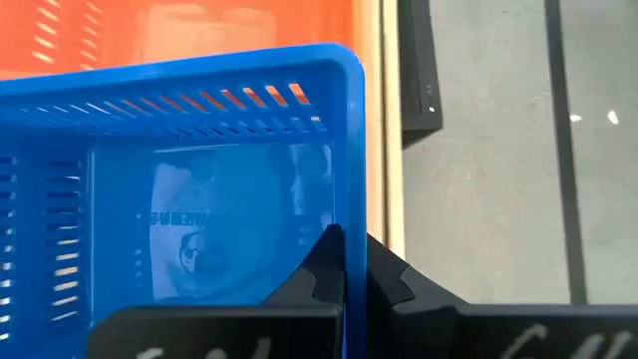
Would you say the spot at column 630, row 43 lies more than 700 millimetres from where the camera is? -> yes
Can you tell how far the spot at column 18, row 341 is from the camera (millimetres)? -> 140 millimetres
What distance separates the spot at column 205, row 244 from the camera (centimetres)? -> 16.8 centimetres
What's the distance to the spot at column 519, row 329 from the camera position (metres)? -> 0.035 metres
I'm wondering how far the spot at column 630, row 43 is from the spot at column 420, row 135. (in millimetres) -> 1366 millimetres
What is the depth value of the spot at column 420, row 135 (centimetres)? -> 79.9 centimetres
